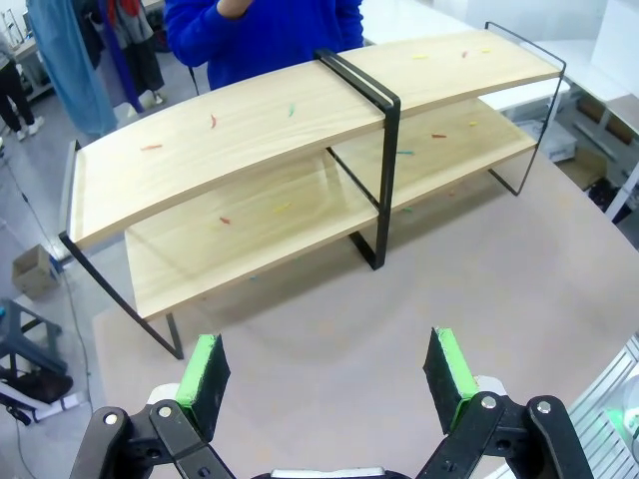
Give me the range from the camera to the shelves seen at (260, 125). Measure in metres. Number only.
0.423
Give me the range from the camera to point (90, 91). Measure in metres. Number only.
2.018
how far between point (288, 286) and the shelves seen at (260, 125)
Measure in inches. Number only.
13.5
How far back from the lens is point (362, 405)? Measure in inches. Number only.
21.4
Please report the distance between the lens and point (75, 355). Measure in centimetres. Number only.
147.9
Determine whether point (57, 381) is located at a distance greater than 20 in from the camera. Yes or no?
Yes
